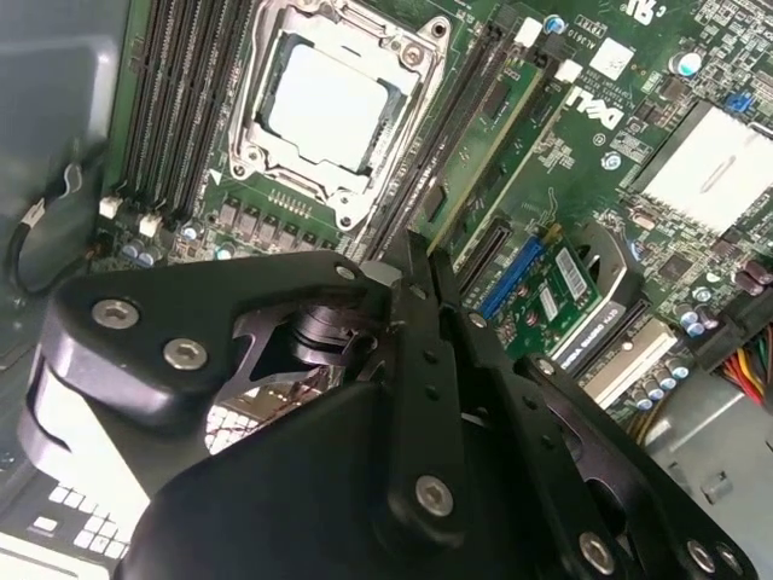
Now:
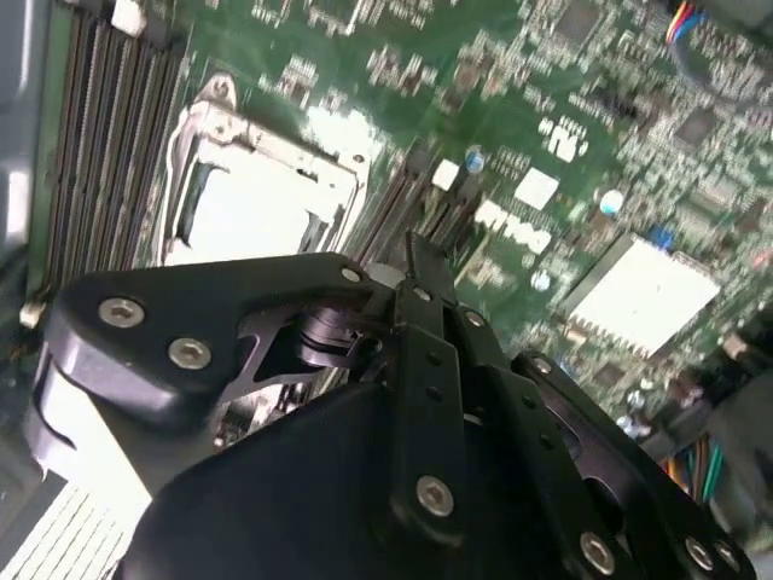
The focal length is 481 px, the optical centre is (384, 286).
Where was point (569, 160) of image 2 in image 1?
[646, 23]
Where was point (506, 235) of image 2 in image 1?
[579, 110]
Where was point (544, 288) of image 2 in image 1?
[614, 168]
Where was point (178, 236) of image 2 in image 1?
[256, 122]
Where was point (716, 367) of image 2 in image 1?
out of view
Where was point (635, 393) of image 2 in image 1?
[701, 288]
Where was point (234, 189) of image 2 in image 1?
[317, 63]
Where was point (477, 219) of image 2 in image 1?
[559, 77]
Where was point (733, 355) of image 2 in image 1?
out of view
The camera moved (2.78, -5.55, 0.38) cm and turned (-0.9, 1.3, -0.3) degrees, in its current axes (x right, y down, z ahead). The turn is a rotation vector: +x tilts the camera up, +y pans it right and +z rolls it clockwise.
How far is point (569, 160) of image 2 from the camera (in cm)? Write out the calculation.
In image 1: (646, 23)
Lens distortion: small
Without the rotation = (646, 23) rotated by (0.9, -1.3, 0.3) degrees = (636, 18)
Parallax in y = 18 - 160 = -142 px
Pixels from centre = 18 - 286 = -268 px
Depth = (focal length * move down - pixels from centre * move ahead) / parallax = (481 * (-5.55) - (-268) * 0.38) / (-142) = (-2669.55 - (-101.84)) / (-142) = -2567.71 / (-142) = 18.1 cm
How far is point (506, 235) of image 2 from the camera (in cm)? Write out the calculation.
In image 1: (579, 110)
Lens distortion: small
Without the rotation = (579, 110) rotated by (0.9, -1.3, 0.3) degrees = (568, 104)
Parallax in y = 104 - 235 = -131 px
Pixels from centre = 104 - 286 = -182 px
Depth = (focal length * move down - pixels from centre * move ahead) / parallax = (481 * (-5.55) - (-182) * 0.38) / (-131) = (-2669.55 - (-69.16)) / (-131) = -2600.39 / (-131) = 19.9 cm
